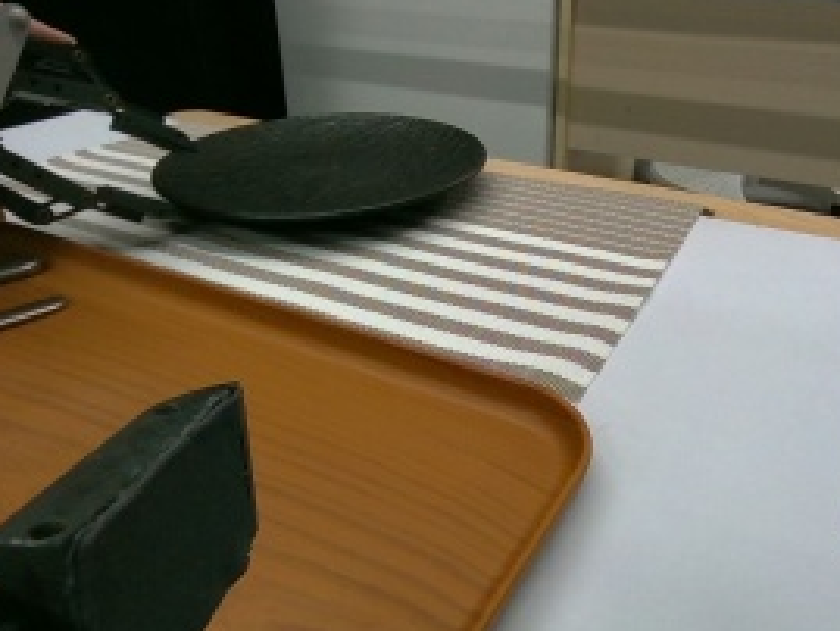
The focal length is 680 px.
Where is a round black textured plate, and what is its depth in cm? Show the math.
Position in the image: (329, 167)
Edges: (154, 179), (484, 156)
Size in the image = √((484 - 154)² + (179 - 156)²) = 331 px
Real size ≈ 20.2 cm
Distance = focal length × real size / size in the image = 680 × 20.2 / 331 = 41.5 cm
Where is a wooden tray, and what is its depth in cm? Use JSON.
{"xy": [423, 457], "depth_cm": 22.9}
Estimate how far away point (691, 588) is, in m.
0.19
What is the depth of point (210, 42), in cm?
139.7
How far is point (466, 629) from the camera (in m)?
0.17
